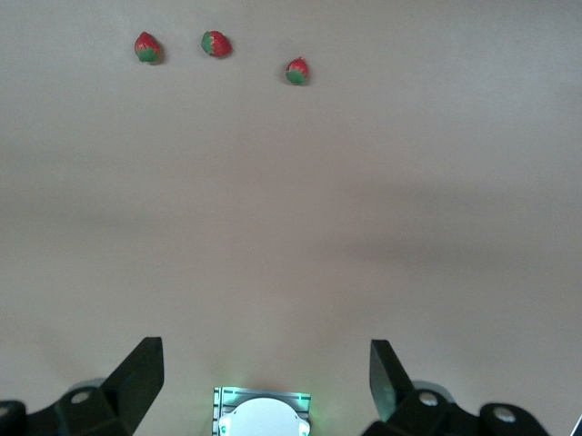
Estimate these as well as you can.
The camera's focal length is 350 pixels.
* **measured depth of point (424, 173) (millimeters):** 558
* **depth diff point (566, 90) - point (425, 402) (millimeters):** 412
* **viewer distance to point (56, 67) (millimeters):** 503
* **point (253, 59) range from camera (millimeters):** 501
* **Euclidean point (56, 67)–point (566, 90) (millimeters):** 744
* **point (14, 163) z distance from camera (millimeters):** 549
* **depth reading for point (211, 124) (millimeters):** 532
